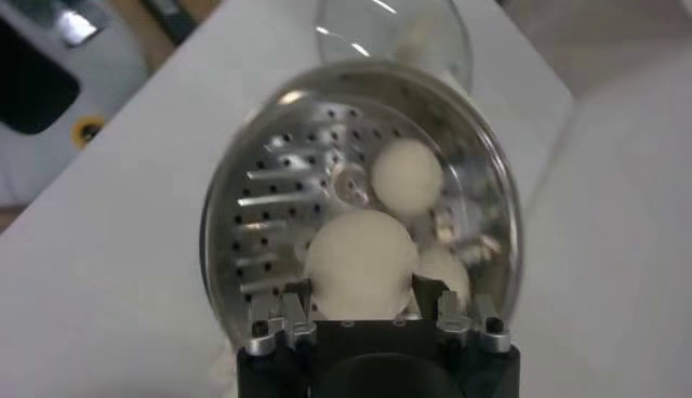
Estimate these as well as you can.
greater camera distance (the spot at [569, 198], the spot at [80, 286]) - The spot at [569, 198]
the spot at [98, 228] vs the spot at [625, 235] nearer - The spot at [98, 228]
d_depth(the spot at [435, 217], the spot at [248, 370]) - 26cm
